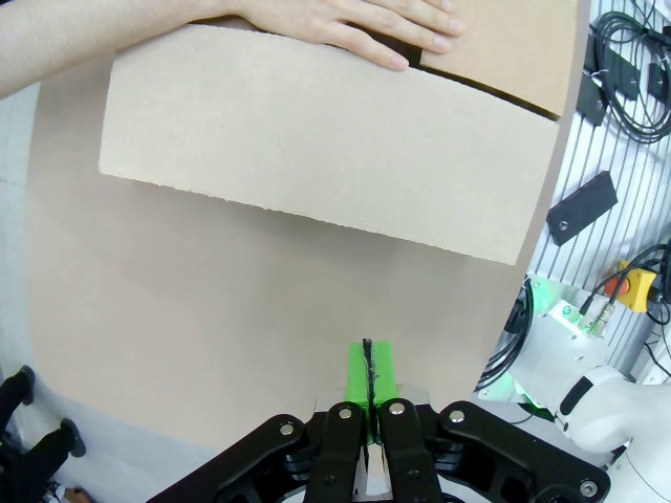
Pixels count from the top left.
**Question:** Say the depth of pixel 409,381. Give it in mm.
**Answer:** 433 mm

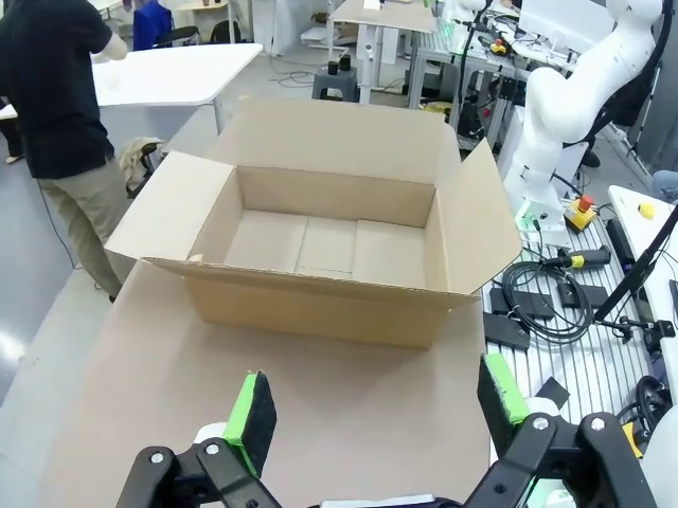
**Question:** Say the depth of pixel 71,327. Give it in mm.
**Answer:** 1442 mm

